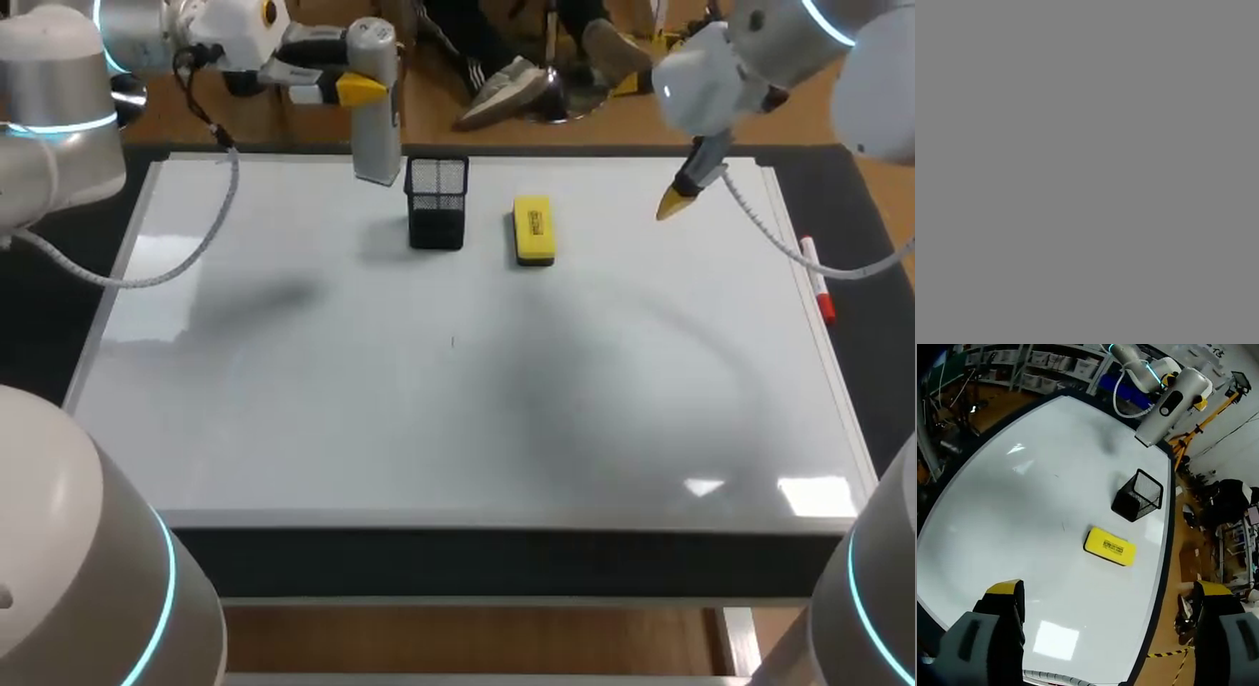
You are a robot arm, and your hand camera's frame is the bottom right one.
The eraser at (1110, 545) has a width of 5 centimetres.
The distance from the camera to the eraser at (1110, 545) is 30 centimetres.
